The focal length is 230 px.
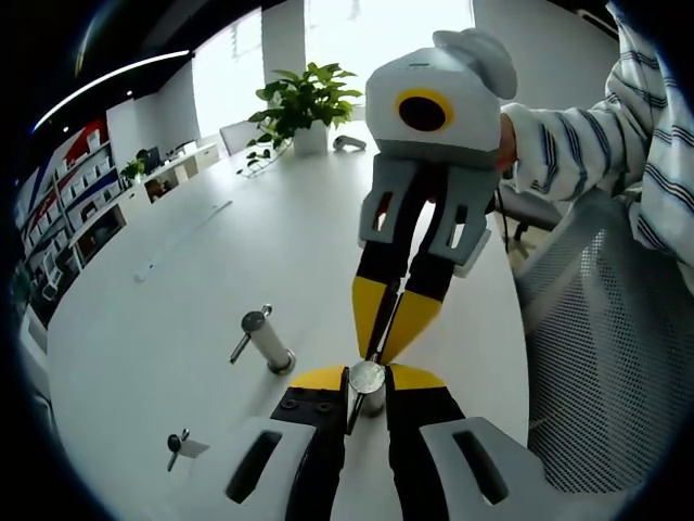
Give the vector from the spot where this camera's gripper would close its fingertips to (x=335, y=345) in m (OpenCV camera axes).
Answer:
(-0.029, 0.014, 0.081)

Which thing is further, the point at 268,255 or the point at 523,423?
the point at 268,255

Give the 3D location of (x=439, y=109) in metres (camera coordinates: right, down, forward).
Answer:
(0.035, -0.072, 0.084)

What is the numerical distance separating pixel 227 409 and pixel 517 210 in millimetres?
1366

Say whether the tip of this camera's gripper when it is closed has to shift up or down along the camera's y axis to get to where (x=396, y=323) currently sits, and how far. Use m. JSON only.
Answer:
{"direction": "up", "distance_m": 0.027}

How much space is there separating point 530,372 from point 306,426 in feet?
0.80

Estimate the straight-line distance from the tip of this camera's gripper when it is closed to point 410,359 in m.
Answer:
0.08

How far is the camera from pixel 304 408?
68 mm

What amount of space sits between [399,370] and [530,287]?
225 millimetres

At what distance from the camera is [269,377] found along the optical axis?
0.561 feet

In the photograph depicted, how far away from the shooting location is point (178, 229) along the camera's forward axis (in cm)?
39.7

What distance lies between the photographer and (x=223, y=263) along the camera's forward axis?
0.29 metres

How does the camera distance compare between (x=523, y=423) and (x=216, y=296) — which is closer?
(x=523, y=423)

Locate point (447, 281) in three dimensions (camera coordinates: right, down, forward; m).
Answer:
(0.044, 0.009, 0.116)

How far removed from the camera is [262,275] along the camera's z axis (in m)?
0.27

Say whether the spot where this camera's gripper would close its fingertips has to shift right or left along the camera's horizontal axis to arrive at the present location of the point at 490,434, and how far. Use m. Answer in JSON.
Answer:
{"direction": "right", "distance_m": 0.034}

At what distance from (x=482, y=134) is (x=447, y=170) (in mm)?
39

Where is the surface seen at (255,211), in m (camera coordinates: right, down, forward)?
(-0.217, -0.108, 0.415)

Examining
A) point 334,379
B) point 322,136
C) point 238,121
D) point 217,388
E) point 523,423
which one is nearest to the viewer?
point 334,379

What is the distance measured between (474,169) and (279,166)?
69.0cm

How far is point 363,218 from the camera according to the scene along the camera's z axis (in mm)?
142

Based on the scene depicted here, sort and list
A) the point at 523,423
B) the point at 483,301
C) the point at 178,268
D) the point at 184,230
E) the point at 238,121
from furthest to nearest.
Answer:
the point at 238,121 > the point at 184,230 > the point at 178,268 > the point at 483,301 > the point at 523,423

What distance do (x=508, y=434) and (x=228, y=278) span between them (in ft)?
1.15

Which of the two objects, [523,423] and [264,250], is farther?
[264,250]

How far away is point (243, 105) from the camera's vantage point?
229.3 cm

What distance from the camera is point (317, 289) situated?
0.25 metres

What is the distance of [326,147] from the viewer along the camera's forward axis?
0.77 m
